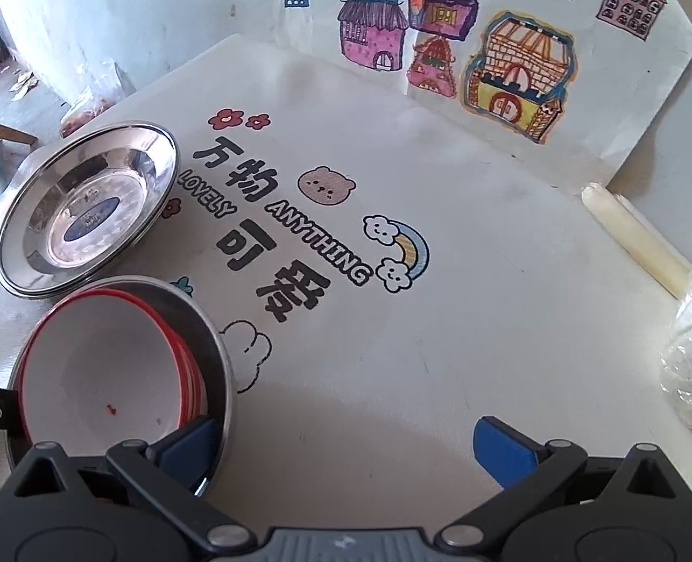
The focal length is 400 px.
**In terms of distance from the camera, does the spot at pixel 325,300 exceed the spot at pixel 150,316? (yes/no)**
Yes.

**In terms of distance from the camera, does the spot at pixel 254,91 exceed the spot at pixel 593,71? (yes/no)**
Yes.

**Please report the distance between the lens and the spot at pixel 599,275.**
23.8 cm.

